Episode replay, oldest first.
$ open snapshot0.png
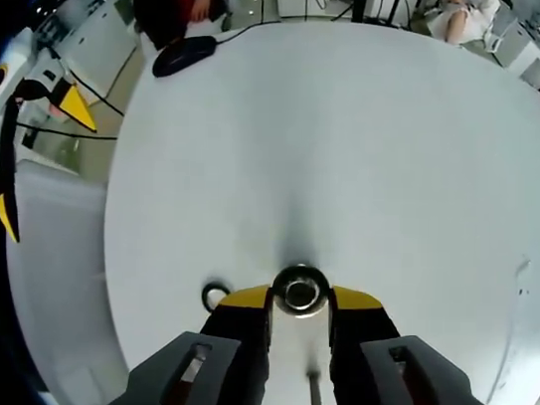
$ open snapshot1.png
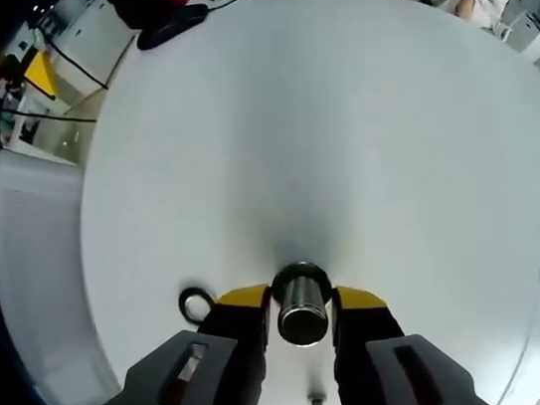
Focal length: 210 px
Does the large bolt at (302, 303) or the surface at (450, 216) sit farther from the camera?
surface at (450, 216)
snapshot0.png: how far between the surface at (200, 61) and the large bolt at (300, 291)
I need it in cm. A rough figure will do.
32
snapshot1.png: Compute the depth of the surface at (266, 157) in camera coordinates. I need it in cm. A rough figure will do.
15
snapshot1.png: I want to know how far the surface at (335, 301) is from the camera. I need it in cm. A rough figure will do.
9
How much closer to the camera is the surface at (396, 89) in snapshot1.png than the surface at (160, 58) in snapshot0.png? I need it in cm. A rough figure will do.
10
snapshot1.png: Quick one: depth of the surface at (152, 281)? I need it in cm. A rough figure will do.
15
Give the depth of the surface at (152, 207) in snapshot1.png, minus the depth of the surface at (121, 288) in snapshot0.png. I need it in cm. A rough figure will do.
-4
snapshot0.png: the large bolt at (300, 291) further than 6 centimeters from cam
yes
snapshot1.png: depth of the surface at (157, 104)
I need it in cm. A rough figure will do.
18
